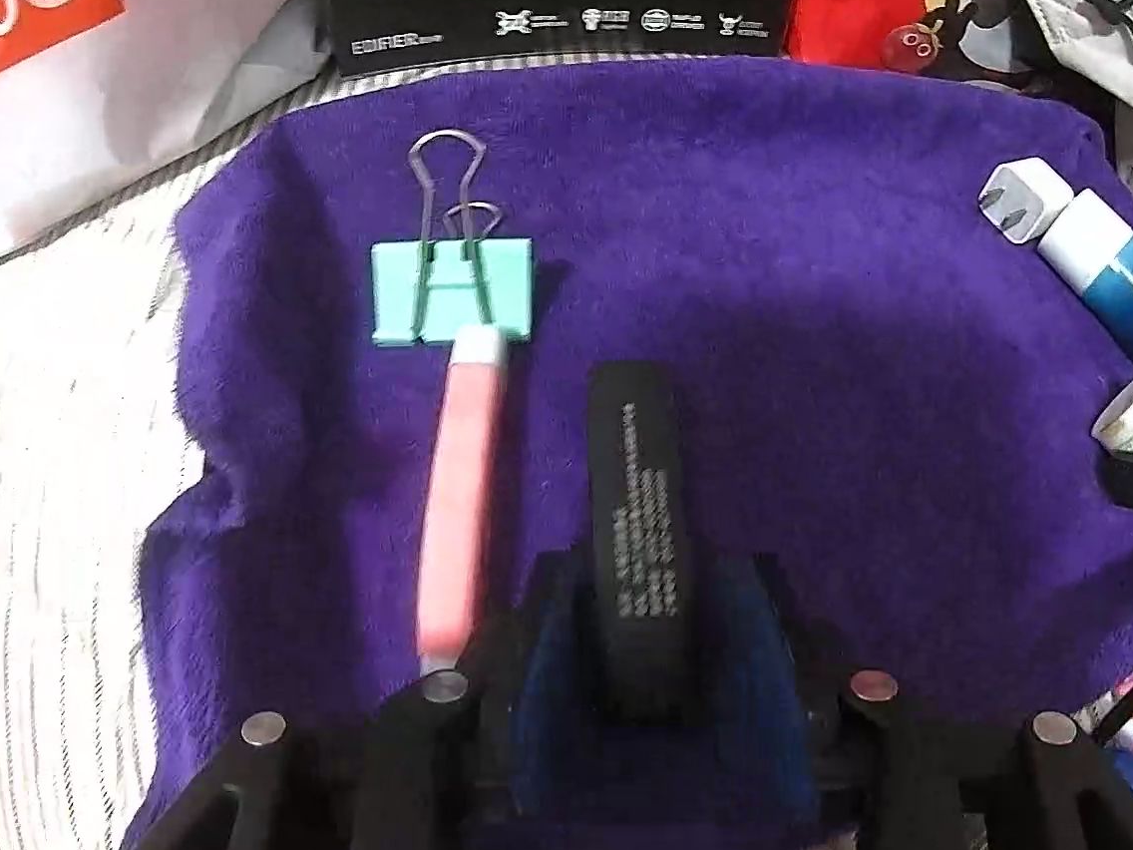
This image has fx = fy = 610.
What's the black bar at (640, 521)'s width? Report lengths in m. About 0.020 m across.
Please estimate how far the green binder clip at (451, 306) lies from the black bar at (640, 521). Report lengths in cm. 7.3 cm or so.
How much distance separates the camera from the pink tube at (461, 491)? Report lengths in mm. Its depth is about 120 mm.
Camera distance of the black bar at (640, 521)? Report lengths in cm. Roughly 12.6 cm from the viewpoint.
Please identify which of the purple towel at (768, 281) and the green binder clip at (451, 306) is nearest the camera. It's the green binder clip.
